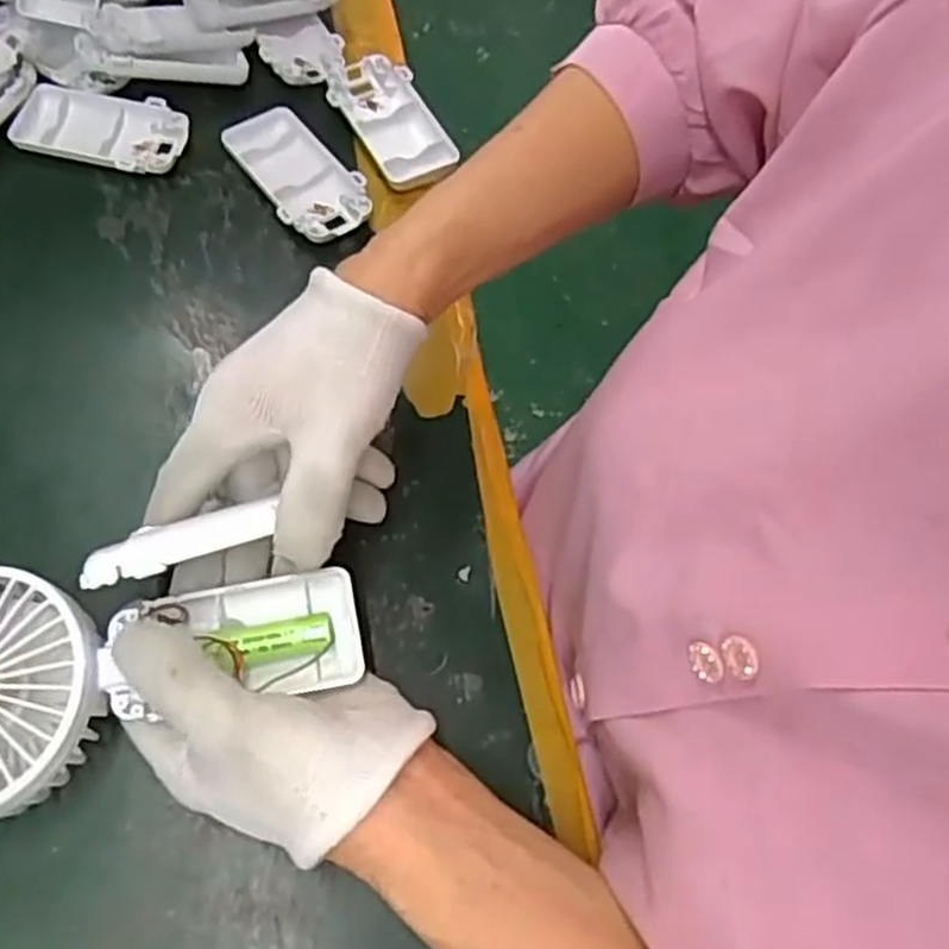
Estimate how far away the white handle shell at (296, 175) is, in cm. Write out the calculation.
Opposite edges: (259, 114), (349, 233)
Real size ≈ 8.4 cm
Size in the image = √((349 - 259)² + (233 - 114)²) = 149 px
Focal length ≈ 870 px
Distance = focal length × real size / size in the image = 870 × 8.4 / 149 = 49.0 cm
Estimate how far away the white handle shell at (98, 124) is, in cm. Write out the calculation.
Opposite edges: (15, 116), (186, 144)
Real size ≈ 10.0 cm
Size in the image = √((186 - 15)² + (144 - 116)²) = 173 px
Distance = focal length × real size / size in the image = 870 × 10.0 / 173 = 50.3 cm
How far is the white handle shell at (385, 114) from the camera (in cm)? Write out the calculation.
Opposite edges: (352, 62), (438, 180)
Real size ≈ 8.5 cm
Size in the image = √((438 - 352)² + (180 - 62)²) = 146 px
Distance = focal length × real size / size in the image = 870 × 8.5 / 146 = 50.7 cm
